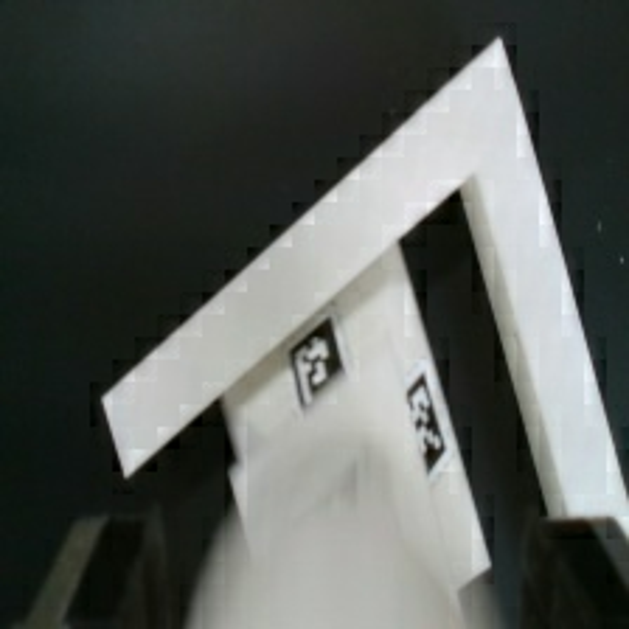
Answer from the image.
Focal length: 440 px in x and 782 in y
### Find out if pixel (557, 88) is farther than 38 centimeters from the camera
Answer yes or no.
no

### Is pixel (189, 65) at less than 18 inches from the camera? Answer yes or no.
yes

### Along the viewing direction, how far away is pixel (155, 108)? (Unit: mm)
It's 199 millimeters away.

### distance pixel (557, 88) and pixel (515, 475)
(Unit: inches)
Straight line: 3.7 inches.

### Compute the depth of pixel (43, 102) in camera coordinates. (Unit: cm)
The depth is 20.4 centimeters.

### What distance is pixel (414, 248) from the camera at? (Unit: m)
Depth: 0.192 meters.

